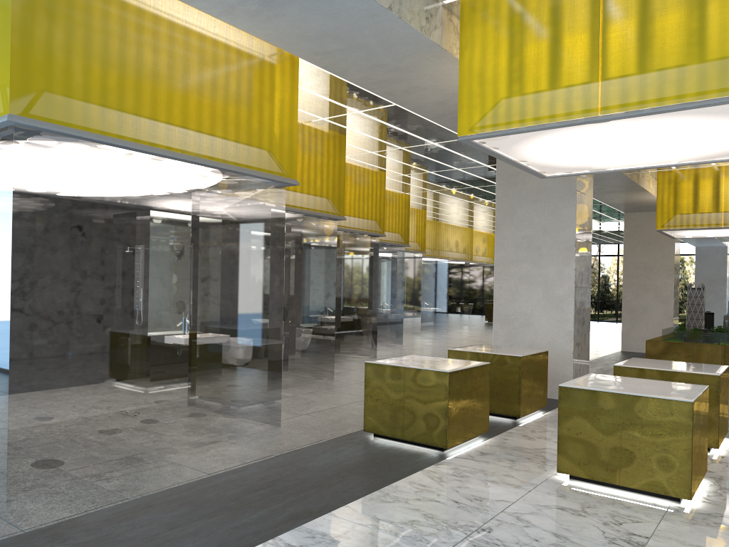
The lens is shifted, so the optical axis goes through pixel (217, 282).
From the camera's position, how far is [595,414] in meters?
7.03

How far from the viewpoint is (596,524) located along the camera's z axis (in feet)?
19.5

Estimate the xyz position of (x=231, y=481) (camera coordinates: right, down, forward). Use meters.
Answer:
(0.16, 2.28, 6.97)

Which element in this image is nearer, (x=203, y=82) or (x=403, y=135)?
(x=203, y=82)

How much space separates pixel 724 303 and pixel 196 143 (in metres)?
44.9

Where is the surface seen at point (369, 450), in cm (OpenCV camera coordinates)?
(212, 233, 844)

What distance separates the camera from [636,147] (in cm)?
783

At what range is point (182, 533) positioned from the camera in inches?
217

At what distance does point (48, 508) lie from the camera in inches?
237

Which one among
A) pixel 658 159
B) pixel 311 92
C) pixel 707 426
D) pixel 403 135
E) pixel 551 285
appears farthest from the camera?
pixel 403 135

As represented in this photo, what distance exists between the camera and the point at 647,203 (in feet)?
68.6

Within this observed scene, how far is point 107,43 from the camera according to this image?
7017 millimetres

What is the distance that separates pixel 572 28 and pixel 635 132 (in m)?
1.48

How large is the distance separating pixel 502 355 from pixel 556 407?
95.7 inches

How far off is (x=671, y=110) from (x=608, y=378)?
3522 millimetres

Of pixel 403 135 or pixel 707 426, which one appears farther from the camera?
pixel 403 135

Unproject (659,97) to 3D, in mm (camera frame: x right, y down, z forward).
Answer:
(4500, -1882, 6167)

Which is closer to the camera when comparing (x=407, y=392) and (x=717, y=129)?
(x=717, y=129)

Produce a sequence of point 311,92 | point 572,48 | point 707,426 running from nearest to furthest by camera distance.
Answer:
point 572,48
point 707,426
point 311,92

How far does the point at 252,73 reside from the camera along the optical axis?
29.1 ft

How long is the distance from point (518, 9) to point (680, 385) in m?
4.96

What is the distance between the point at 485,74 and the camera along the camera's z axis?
7359 mm

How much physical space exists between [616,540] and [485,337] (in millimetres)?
24293
